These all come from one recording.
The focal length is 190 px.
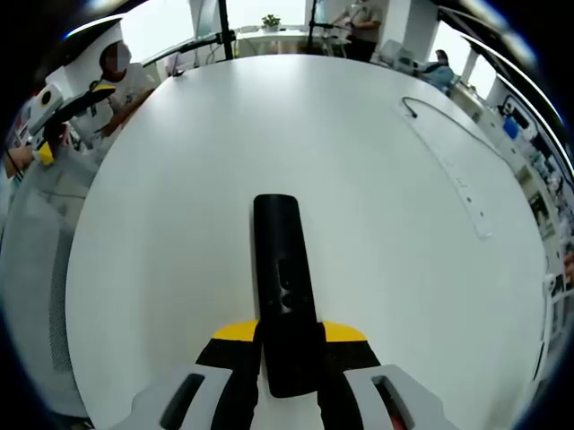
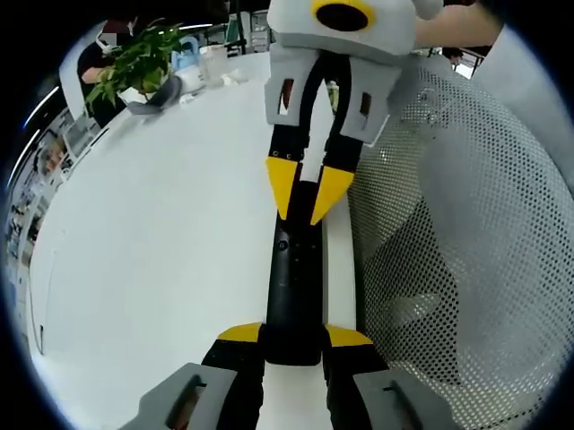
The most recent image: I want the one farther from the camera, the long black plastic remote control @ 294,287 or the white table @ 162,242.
white table
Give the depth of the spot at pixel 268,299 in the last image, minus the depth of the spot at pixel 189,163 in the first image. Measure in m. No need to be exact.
-0.07
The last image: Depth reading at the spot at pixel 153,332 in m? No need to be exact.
0.12
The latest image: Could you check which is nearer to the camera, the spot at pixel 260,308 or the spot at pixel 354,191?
spot at pixel 260,308
